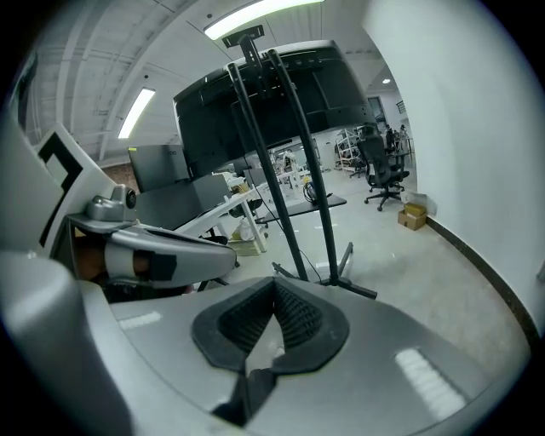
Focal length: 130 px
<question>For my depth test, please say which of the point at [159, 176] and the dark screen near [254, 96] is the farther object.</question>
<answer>point at [159, 176]</answer>
